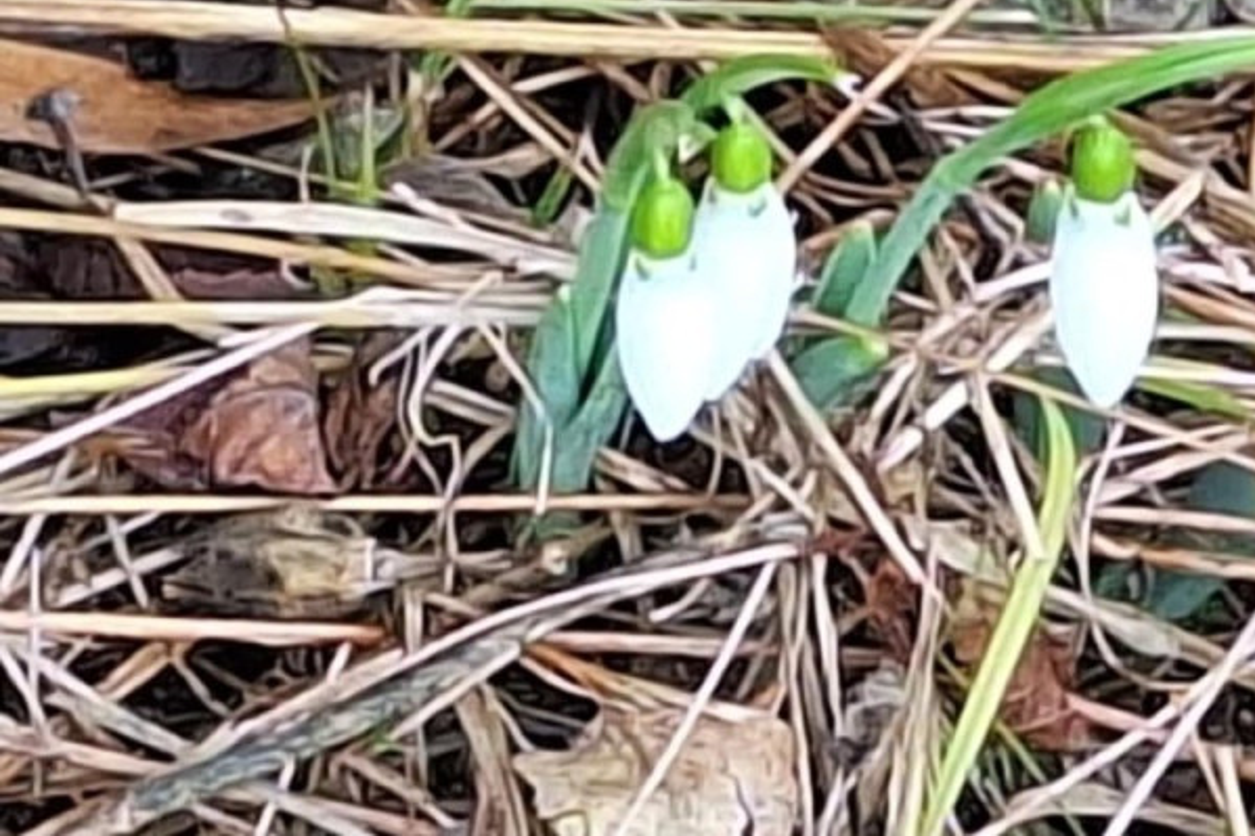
**In the real world, how long is the snowdrop flower at [1103, 269] (cm)? Leave out the unit.**
2.5

**How long is the fallen leaf fragment at [285, 566] from one end to the other (cm)? Leave out the unit.**
2.5

**Is the fallen leaf fragment at [285, 566] small enough across to fit a 2.5cm opening?**
Yep.

**How wide is the snowdrop flower at [1103, 269] where the fingers would close on it (cm)? Leave out the unit.**
0.9

